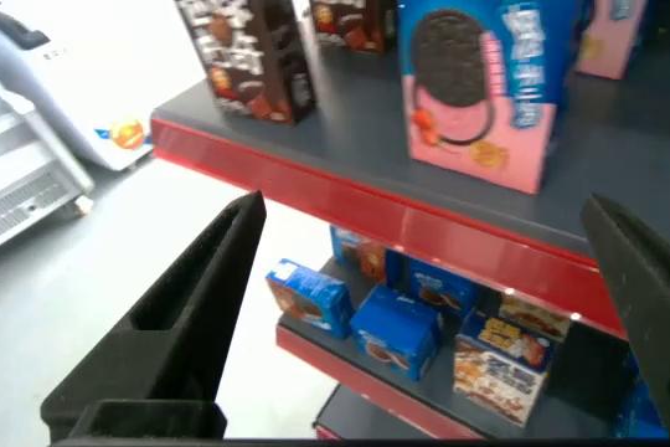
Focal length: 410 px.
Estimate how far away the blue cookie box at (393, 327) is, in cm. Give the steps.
True size ≈ 12.7 cm
Endpoints: (359, 308), (436, 351)
Size in pixels = √((436 − 359)² + (351 − 308)²) = 88 px
Depth = focal length × true size ÷ size in pixels = 410 × 12.7 ÷ 88 = 59.2 cm
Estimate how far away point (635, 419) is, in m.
0.425
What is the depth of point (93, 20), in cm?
170.8
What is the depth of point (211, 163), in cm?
38.2
